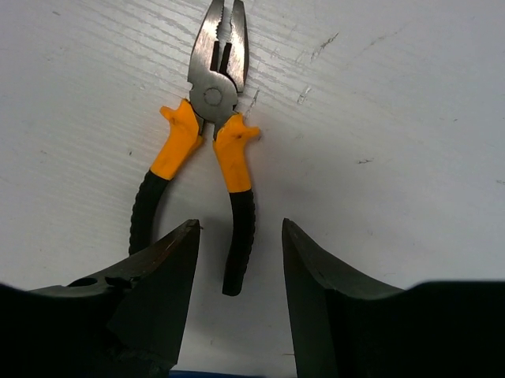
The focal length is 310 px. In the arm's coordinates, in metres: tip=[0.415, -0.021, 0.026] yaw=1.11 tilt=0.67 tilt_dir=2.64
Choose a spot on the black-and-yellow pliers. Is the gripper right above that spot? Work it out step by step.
Black-and-yellow pliers: pixel (218, 83)
Going straight down, the gripper lands at: (239, 224)
Offset right in the picture ≈ -0.010 m
Offset up in the picture ≈ 0.067 m
Picture right, in the arm's axes = (cos(yaw), sin(yaw)) = (cos(1.11), sin(1.11)) = (0.445, 0.896)
Picture up, in the arm's axes = (-sin(yaw), cos(yaw)) = (-0.896, 0.445)
Move = offset right × picture right + offset up × picture up = -0.010 × (0.445, 0.896) + 0.067 × (-0.896, 0.445) = (-0.064, 0.021) m
Target = tip + move = (0.415, -0.021) + (-0.064, 0.021) = (0.351, 0.000) m
Distance to move = √((-0.064)² + 0.021²) = 0.067 m
Lined up (within 0.02 m)? 0.067 ≥ 0.02, so no
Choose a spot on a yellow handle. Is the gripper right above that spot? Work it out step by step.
Yellow handle: pixel (185, 139)
Going straight down, the gripper lands at: (239, 224)
Offset right in the picture ≈ -0.025 m
Offset up in the picture ≈ 0.041 m
Picture right, in the arm's axes = (cos(yaw), sin(yaw)) = (cos(1.11), sin(1.11)) = (0.445, 0.896)
Picture up, in the arm's axes = (-sin(yaw), cos(yaw)) = (-0.896, 0.445)
Move = offset right × picture right + offset up × picture up = -0.025 × (0.445, 0.896) + 0.041 × (-0.896, 0.445) = (-0.048, -0.004) m
Target = tip + move = (0.415, -0.021) + (-0.048, -0.004) = (0.367, -0.025) m
Distance to move = √((-0.048)² + (-0.004)²) = 0.048 m
Lined up (within 0.02 m)? 0.048 ≥ 0.02, so no
